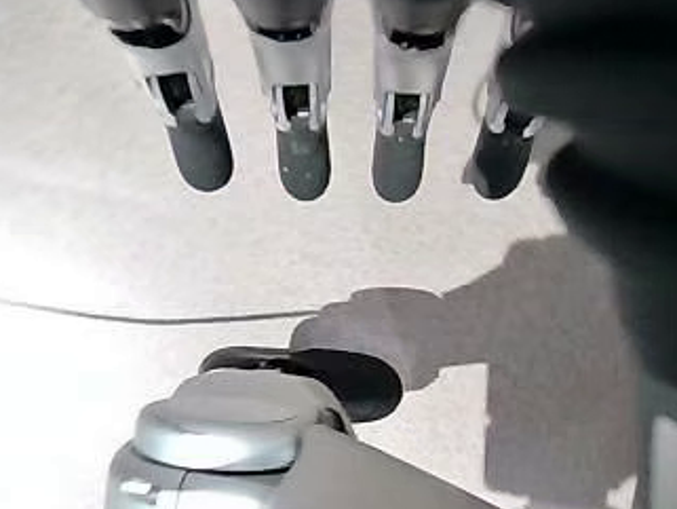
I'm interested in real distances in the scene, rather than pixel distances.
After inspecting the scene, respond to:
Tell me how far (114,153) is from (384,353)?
307 millimetres

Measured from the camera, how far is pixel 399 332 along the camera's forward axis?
0.647m

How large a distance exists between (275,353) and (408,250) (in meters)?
0.168

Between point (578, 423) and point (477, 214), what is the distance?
23.8cm

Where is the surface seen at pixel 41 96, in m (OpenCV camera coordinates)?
(-0.248, -0.127, 0.581)

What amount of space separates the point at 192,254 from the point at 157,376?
0.377 feet

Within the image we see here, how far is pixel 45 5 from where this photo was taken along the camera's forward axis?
595mm

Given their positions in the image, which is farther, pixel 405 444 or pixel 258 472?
pixel 405 444

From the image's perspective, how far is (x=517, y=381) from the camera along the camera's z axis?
650mm

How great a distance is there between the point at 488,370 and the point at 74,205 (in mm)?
416

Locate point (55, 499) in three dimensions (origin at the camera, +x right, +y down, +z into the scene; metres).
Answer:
(-0.245, 0.211, 0.538)

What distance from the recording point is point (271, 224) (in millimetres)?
625

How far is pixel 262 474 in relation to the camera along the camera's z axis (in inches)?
10.54

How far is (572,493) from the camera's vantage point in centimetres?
64.1

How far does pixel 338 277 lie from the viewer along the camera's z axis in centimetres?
63.4

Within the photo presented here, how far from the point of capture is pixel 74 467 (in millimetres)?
546

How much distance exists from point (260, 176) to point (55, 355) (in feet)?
0.801

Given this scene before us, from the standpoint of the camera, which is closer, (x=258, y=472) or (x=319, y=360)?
(x=258, y=472)

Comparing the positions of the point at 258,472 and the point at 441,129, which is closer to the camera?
the point at 258,472

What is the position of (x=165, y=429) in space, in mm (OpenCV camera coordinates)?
(-75, 76, 274)

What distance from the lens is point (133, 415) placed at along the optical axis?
0.563 m
